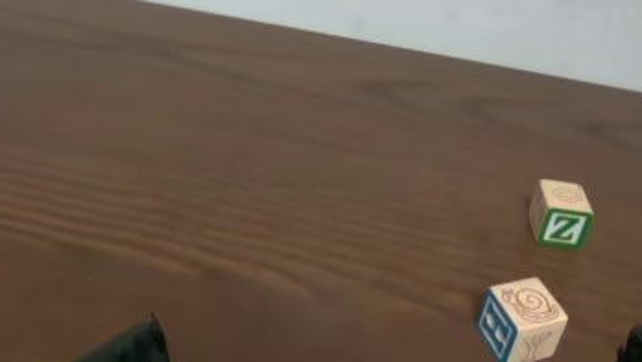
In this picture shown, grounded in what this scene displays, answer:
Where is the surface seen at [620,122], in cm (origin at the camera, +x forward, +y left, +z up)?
(51.1, -27.1, 5.2)

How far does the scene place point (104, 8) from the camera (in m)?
0.59

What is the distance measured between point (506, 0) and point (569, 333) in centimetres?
34.3

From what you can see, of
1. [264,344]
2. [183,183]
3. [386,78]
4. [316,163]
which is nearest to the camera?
[264,344]

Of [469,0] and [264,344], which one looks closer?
[264,344]

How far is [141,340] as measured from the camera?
0.09m

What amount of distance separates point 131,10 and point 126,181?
0.27 m

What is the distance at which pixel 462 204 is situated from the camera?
396 millimetres

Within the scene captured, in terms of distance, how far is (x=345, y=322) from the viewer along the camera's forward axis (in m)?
0.31

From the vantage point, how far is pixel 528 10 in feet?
1.78

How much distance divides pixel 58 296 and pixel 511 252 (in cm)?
25.0

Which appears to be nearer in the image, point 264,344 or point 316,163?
point 264,344

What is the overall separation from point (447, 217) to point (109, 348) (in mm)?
317

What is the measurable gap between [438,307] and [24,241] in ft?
0.73

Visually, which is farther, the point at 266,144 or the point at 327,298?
the point at 266,144

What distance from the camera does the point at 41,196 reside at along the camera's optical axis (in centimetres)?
36.7

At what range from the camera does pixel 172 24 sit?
577 mm

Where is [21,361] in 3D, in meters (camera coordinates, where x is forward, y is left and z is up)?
(0.280, 0.128, -0.077)

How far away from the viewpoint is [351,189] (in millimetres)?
399

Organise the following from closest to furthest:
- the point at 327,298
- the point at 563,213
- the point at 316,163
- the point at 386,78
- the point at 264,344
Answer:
the point at 264,344 < the point at 327,298 < the point at 563,213 < the point at 316,163 < the point at 386,78

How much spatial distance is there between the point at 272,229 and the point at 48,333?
4.87 inches

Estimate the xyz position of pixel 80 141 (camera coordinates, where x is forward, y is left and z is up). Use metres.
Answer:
(0.414, 0.156, 0.027)

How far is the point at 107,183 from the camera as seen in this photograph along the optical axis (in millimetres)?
383
